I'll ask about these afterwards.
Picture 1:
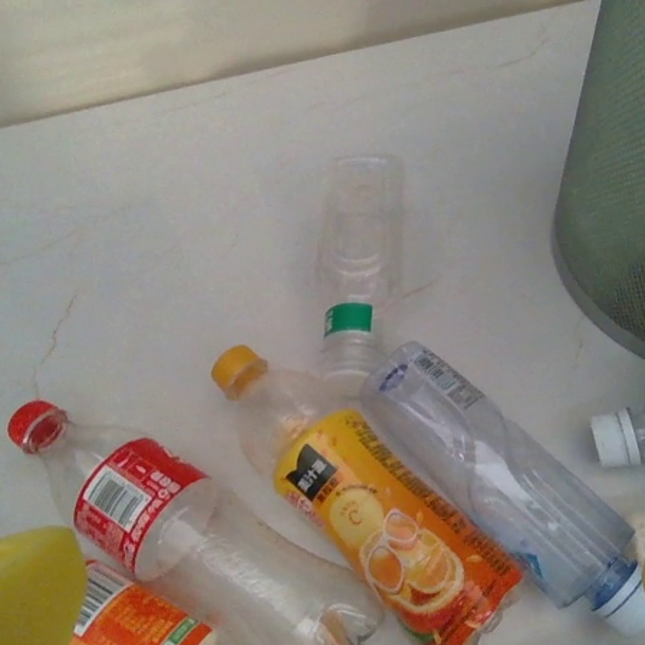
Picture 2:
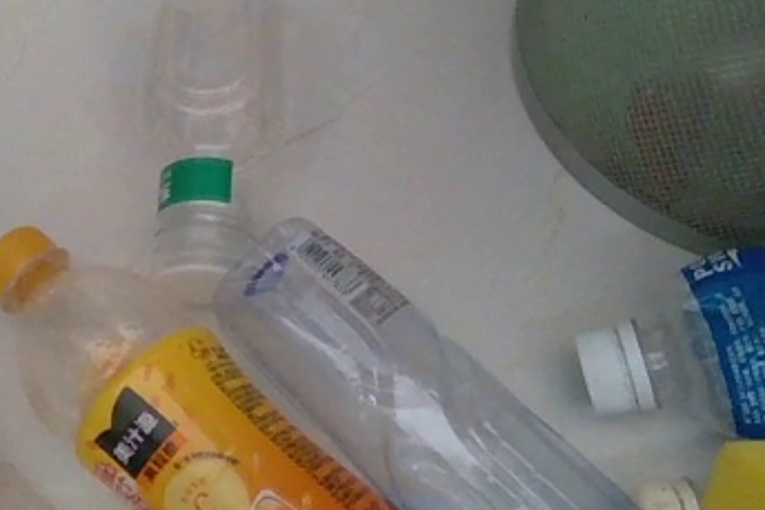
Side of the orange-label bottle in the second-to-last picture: right.
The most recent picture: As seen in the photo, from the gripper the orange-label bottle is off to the left.
